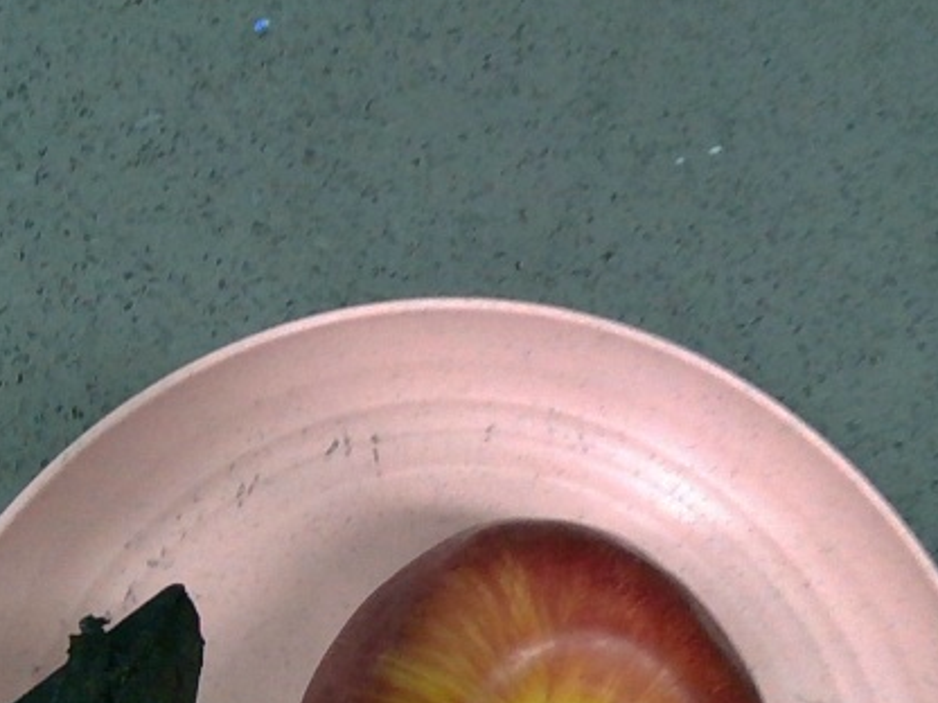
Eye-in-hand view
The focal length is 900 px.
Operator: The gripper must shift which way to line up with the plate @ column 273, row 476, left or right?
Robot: Left
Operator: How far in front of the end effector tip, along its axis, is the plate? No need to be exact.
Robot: Approx. 4 in
